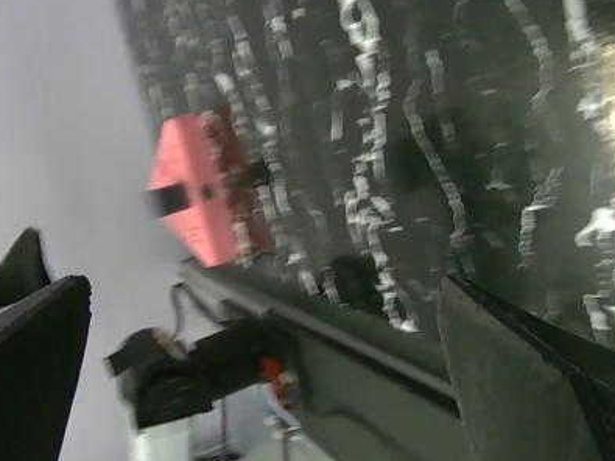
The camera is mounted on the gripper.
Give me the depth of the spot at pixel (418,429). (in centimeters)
About 39.0 centimeters.
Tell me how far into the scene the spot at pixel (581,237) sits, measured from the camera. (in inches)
Maybe 9.1 inches.
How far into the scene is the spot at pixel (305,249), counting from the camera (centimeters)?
The depth is 45.9 centimeters.
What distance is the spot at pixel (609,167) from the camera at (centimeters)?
Estimated at 21.1 centimeters.
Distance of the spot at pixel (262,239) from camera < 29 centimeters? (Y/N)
N.
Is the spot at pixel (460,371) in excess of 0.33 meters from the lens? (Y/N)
N.
